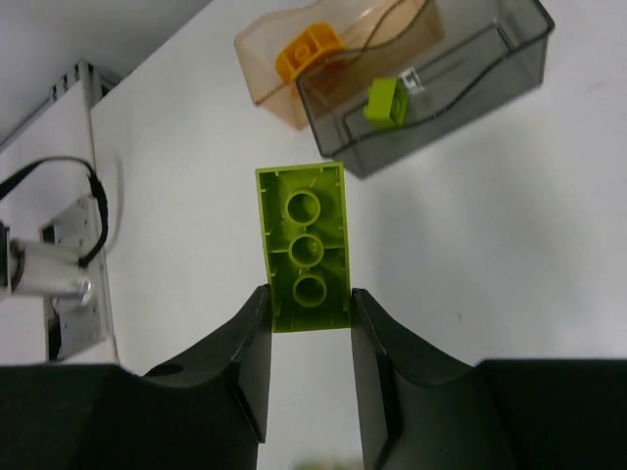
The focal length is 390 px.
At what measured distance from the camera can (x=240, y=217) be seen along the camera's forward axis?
39.0cm

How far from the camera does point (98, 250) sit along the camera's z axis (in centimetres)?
47.0

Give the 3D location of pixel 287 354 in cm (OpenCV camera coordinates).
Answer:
(-2.9, 10.1, 33.7)

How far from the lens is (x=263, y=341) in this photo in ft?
0.364

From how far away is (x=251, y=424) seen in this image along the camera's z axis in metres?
0.091

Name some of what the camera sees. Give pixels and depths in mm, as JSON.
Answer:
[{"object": "long lime-green brick", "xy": [306, 250], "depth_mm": 148}, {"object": "orange brick", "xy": [306, 49], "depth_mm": 332}]

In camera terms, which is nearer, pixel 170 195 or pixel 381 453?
pixel 381 453

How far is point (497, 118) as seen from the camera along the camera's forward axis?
0.940ft

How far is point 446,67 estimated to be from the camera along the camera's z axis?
0.311m

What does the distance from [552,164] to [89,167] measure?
0.490 m

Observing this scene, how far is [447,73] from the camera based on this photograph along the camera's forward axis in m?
0.310

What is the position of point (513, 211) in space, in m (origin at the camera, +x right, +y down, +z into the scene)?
(0.136, -0.020, 0.270)

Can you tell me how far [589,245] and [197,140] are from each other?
38.8cm

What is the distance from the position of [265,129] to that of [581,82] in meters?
0.271

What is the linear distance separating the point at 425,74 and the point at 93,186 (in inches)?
14.76

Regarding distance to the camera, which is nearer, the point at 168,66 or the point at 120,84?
the point at 168,66

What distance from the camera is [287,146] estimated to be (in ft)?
1.236

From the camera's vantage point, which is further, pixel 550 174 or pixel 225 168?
pixel 225 168
